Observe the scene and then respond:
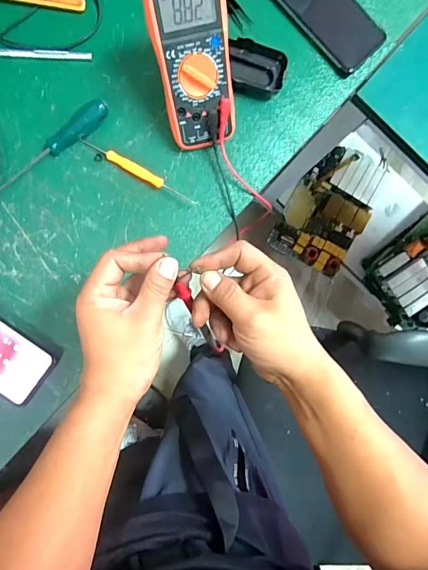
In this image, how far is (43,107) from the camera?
492 mm

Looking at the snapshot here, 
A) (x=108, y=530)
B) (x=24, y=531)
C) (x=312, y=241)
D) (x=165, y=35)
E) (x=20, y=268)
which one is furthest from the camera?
(x=312, y=241)

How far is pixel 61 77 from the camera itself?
49.5cm

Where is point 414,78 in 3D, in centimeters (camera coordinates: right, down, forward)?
(27.7, -28.6, 55.1)

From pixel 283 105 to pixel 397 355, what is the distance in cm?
43.5

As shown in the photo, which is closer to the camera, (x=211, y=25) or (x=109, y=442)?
(x=109, y=442)

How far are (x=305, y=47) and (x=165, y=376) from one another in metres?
0.985

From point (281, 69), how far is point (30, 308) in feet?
1.439

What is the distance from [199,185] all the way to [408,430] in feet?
2.404

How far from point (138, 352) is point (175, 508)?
0.747 ft

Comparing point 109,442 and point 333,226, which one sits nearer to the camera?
point 109,442

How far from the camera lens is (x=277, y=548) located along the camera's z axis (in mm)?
392

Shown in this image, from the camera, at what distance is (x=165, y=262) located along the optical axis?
306 mm

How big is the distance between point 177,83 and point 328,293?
40.15 inches

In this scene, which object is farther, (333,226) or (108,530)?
(333,226)

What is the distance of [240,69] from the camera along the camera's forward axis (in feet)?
1.647

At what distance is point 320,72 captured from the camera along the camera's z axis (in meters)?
0.518

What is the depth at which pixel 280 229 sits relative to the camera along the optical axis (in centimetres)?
110.6

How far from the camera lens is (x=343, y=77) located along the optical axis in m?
0.524

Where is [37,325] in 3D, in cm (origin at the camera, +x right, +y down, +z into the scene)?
(-22.4, 5.2, 48.4)

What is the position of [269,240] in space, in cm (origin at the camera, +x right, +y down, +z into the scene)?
(15.9, -12.7, 110.8)

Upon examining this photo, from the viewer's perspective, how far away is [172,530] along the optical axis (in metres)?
0.376

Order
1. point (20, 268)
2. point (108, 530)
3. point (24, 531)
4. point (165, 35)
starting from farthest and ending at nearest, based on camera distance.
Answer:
point (20, 268)
point (165, 35)
point (108, 530)
point (24, 531)
